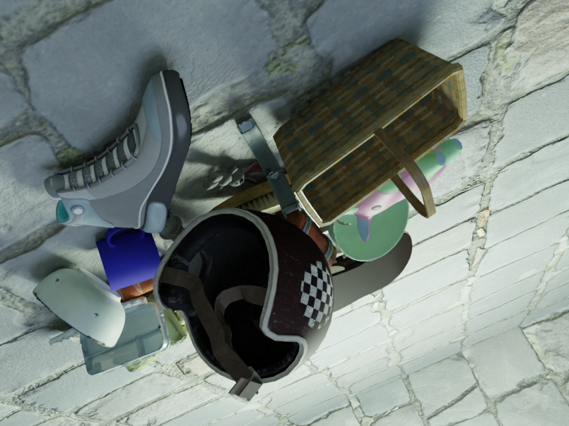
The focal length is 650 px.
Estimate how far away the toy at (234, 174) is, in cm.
94.5
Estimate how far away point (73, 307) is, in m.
0.980
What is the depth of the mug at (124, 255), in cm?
98.4
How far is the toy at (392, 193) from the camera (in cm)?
100.9
